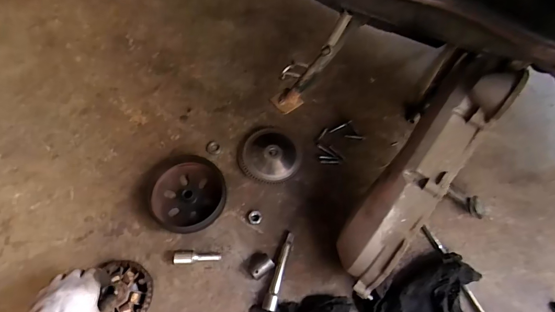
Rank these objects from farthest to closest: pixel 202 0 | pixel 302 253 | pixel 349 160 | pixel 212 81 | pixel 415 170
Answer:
pixel 202 0 > pixel 212 81 > pixel 349 160 > pixel 302 253 > pixel 415 170

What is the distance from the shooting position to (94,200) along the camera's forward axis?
2.074ft

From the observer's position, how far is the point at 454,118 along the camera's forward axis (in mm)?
436

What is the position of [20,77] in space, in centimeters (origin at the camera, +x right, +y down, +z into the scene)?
(-57.7, -17.7, 76.4)

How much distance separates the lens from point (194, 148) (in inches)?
27.02

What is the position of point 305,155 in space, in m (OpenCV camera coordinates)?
(0.053, -0.001, 0.677)

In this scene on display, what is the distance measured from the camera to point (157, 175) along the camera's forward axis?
643mm

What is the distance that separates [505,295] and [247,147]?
502 mm

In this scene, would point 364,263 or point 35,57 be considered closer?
point 364,263

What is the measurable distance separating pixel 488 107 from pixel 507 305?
377mm

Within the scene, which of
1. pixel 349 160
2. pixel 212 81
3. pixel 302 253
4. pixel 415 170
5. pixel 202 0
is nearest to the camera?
pixel 415 170

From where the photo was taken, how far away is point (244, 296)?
564 mm

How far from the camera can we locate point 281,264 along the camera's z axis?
1.879 feet

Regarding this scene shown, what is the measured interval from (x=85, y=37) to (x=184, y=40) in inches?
9.41

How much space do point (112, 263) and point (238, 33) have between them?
1.853ft

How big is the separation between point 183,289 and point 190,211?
5.24 inches

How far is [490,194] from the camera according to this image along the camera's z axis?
68.2cm

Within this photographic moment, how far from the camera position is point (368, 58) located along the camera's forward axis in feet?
2.644

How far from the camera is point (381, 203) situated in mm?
464

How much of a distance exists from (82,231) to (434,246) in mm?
615

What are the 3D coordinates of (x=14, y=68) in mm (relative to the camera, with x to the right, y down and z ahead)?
(-596, -198, 773)

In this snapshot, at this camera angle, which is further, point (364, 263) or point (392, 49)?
point (392, 49)

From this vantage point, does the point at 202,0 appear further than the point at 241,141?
Yes
